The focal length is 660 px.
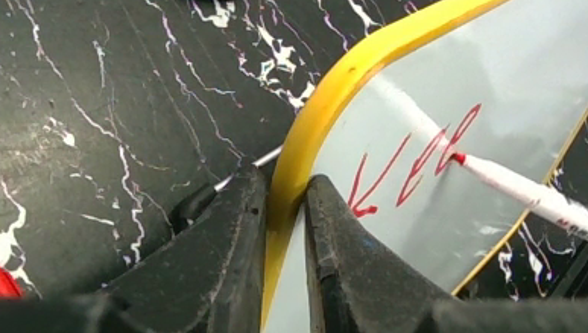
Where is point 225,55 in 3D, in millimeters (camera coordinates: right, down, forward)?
(-44, -72, 418)

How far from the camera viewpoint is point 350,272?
0.088 meters

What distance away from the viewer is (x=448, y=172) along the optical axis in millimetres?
234

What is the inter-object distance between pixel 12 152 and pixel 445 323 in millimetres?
324

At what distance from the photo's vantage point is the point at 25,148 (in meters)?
0.327

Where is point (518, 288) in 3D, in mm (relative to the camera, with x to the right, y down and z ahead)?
(183, 97, 543)

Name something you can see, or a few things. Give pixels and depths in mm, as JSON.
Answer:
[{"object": "whiteboard", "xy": [558, 20], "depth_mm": 233}]

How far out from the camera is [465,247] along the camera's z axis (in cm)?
32.8

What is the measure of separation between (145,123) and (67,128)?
4.5 cm

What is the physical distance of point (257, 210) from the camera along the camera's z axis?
121 millimetres

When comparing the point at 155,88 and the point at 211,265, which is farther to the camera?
the point at 155,88

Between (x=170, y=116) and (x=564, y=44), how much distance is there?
0.723 feet

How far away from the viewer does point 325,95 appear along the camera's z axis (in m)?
0.130

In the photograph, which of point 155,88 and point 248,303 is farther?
point 155,88

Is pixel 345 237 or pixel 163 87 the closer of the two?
pixel 345 237

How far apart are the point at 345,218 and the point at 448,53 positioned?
71 mm

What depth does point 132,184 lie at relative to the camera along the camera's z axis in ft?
1.177

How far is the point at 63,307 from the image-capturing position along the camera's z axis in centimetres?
3.5
